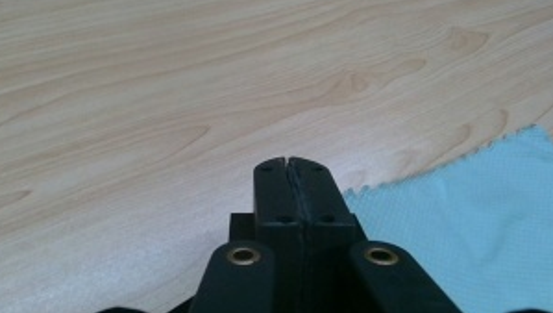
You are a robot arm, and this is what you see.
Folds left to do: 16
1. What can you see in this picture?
A black gripper, a light blue cloth and a wood-grain surface.
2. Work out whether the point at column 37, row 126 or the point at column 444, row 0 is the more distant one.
the point at column 444, row 0
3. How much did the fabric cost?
The photo can't tell me its price.
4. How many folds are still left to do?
There are 16 folds left to do.
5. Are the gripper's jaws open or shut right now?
Shut, or very nearly.
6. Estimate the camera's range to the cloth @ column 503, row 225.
about 0.226 m
